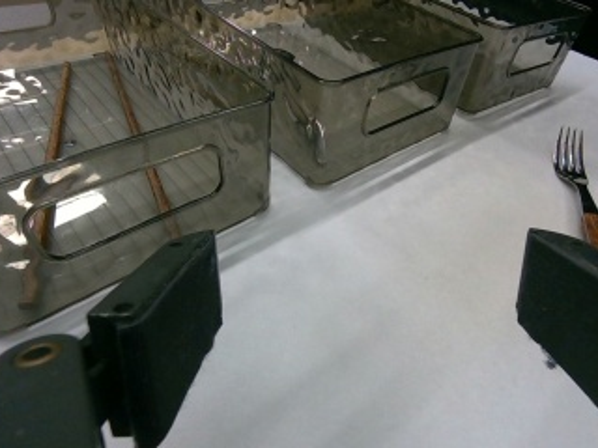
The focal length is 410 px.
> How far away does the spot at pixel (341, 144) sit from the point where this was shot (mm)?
Roughly 252 mm from the viewpoint.
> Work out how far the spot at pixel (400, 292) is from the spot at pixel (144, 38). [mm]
I'd say 255 mm.
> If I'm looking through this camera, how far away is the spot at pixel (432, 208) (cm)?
Depth: 26.3 cm.
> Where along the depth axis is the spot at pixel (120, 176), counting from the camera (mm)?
About 174 mm from the camera.
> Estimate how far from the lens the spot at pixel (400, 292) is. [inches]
I'd say 8.4 in.
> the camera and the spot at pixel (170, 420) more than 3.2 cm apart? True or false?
True.
